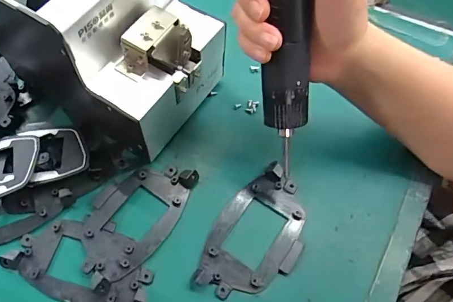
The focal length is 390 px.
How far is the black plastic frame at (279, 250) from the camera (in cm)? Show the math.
Edge pixels: (282, 168), (215, 294)
Actual span ~ 11.9 cm
Apparent span = sqrt((282 - 215)**2 + (294 - 168)**2) = 143 px
Depth = focal length * actual span / apparent span = 390 * 11.9 / 143 = 32.5 cm
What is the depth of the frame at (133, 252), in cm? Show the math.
Edge pixels: (157, 171), (99, 293)
Actual span ~ 11.7 cm
Apparent span = sqrt((157 - 99)**2 + (293 - 171)**2) = 135 px
Depth = focal length * actual span / apparent span = 390 * 11.7 / 135 = 33.8 cm
